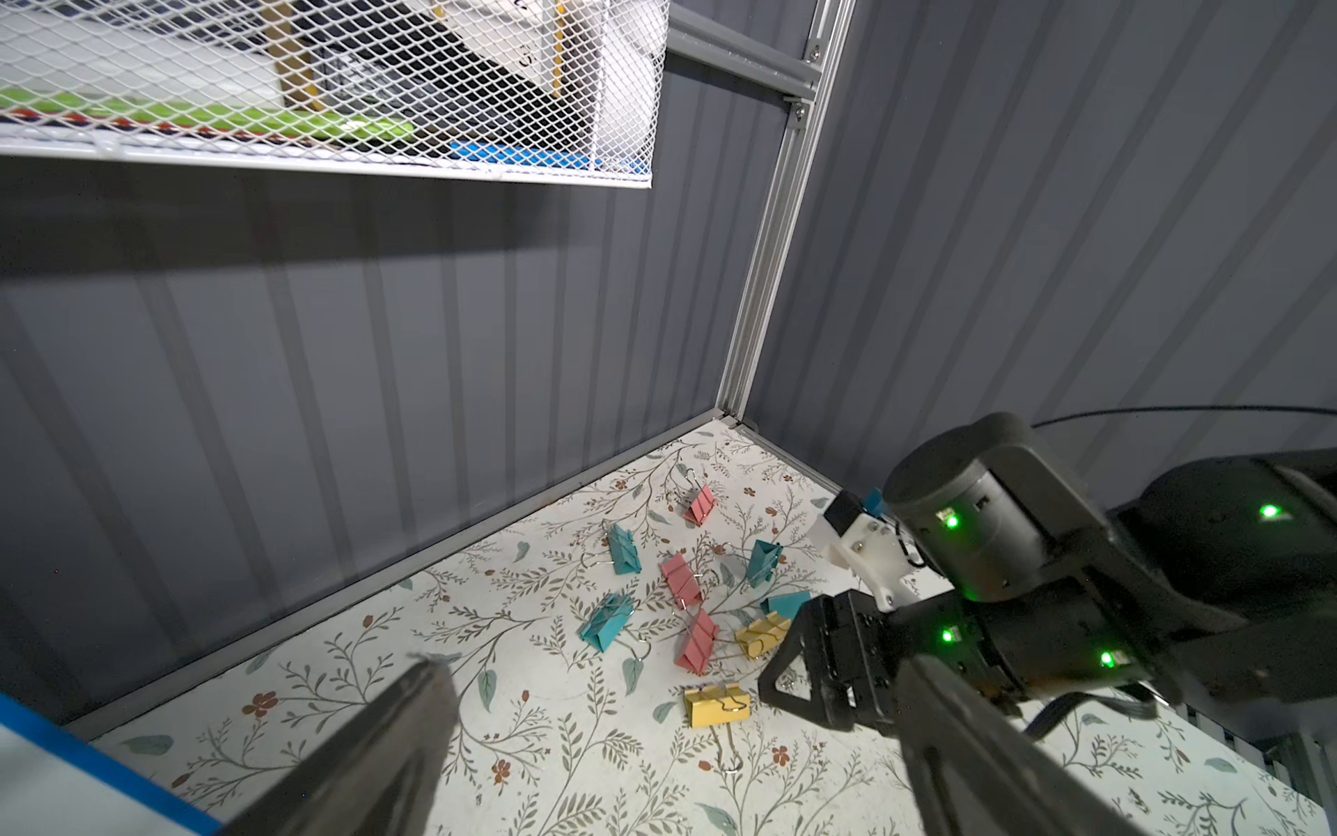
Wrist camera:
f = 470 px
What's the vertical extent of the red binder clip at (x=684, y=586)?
1.6 centimetres
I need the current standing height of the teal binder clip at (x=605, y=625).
1.8 centimetres
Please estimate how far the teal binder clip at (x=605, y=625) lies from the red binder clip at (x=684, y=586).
9.0 centimetres
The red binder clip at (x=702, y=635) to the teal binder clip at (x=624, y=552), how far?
11.0 centimetres
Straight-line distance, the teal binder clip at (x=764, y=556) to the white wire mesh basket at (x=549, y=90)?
41.2 centimetres
